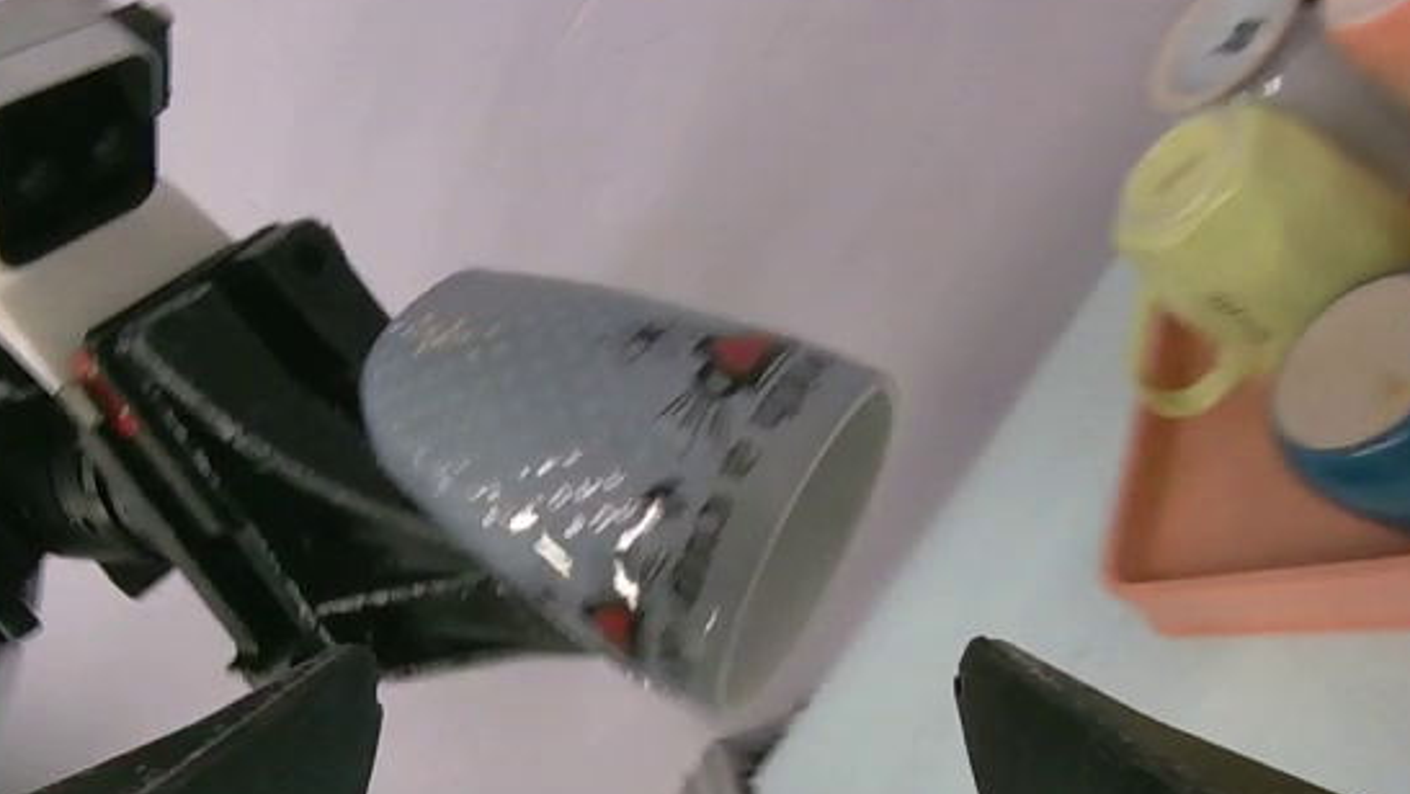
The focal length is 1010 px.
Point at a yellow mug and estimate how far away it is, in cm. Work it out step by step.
Pixel: (1251, 222)
Endpoints: (1181, 125), (1304, 328)
Apparent span = sqrt((1304 - 1181)**2 + (328 - 125)**2) = 237 px
Actual span ~ 9.0 cm
Depth = focal length * actual span / apparent span = 1010 * 9.0 / 237 = 38.4 cm
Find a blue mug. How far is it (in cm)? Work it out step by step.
Pixel: (1382, 385)
Endpoints: (1380, 279), (1380, 522)
Apparent span = 522 - 279 = 243 px
Actual span ~ 8.3 cm
Depth = focal length * actual span / apparent span = 1010 * 8.3 / 243 = 34.5 cm
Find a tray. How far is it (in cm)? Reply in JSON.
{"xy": [1223, 545], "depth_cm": 43.1}
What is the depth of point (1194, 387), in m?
0.46
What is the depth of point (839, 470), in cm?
16.3
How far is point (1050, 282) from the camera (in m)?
0.66
